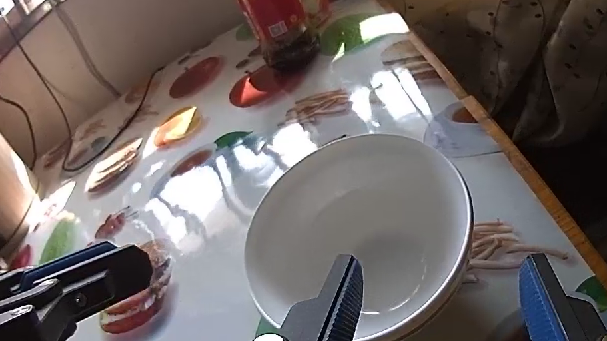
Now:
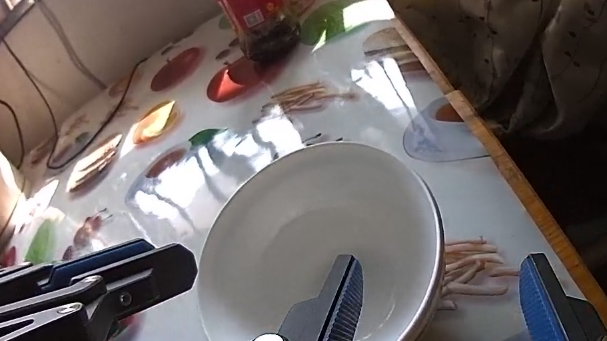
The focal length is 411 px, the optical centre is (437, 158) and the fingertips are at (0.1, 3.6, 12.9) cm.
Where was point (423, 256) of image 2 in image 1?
[453, 232]
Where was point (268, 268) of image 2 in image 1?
[308, 248]
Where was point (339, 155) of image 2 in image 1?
[374, 146]
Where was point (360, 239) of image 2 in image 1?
[393, 220]
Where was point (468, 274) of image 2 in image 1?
[487, 251]
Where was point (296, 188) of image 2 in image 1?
[336, 175]
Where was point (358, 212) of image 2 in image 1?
[394, 194]
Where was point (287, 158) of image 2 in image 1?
[324, 149]
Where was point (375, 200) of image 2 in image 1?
[408, 184]
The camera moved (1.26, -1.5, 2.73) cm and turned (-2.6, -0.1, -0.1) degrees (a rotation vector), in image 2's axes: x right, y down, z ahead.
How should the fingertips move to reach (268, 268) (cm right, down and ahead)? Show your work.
Same point in image 1: (308, 248)
Lens distortion: too large to triangulate
Depth by eye ≈ 17.2 cm
Right of the camera ≈ -7.8 cm
Down from the camera ≈ 5.1 cm
From the fingertips = (right, down, depth) − fingertips = (-7.8, 5.1, 17.2) − (0.1, 3.6, 12.9) = (-7.9, 1.5, 4.3) cm
Between the fingers? no
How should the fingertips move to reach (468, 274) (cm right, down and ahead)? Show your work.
Same point in image 1: (487, 251)
Lens distortion: small
Without the rotation = (487, 251) rotated by (2.6, 0.1, 0.1) degrees = (487, 232)
Parallax in y = 232 − 274 = -42 px
Pixels from centre = 232 − 158 = 74 px
Depth = (focal length × move down − pixels from centre × move ahead) ÷ parallax = (411 × (-1.5) − 74 × 2.73) ÷ (-42) = (-616.5 − 202.02) ÷ (-42) = -818.52 ÷ (-42) = 19.5 cm
Right of the camera ≈ 1.5 cm
Down from the camera ≈ 5.7 cm
From the fingertips = (right, down, depth) − fingertips = (1.5, 5.7, 19.5) − (0.1, 3.6, 12.9) = (1.4, 2.1, 6.6) cm
Between the fingers? no
